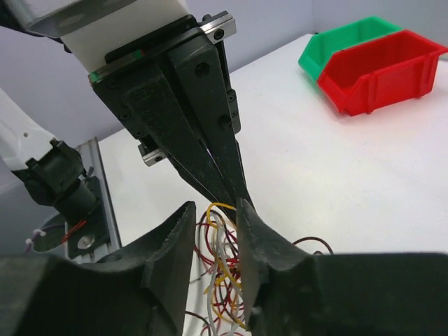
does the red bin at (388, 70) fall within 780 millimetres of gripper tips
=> Yes.
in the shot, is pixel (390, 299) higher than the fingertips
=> No.
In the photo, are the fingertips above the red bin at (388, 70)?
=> No.
